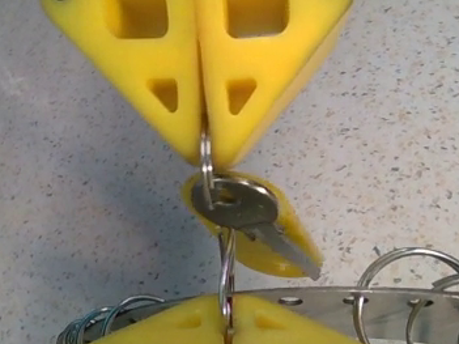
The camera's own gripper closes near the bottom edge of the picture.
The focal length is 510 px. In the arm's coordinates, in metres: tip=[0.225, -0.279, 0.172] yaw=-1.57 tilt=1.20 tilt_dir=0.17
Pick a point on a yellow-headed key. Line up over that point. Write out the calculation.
Yellow-headed key: pixel (255, 217)
Going straight down, the gripper lands: below the picture
Error right in the picture ≈ 0.008 m
Error up in the picture ≈ 0.017 m
Picture right, in the arm's axes = (cos(yaw), sin(yaw)) = (cos(-1.57), sin(-1.57)) = (0.001, -1.000)
Picture up, in the arm's axes = (-sin(yaw), cos(yaw)) = (1.000, 0.001)
Move = error right · picture right + error up · picture up = 0.008 · (0.001, -1.000) + 0.017 · (1.000, 0.001) = (0.017, -0.008) m
Goal = tip + move = (0.225, -0.279) + (0.017, -0.008) = (0.242, -0.287) m
Length of the move = √(0.017² + (-0.008)²) = 0.019 m
Lined up before the move (within 0.02 m)? 0.019 < 0.02, so yes
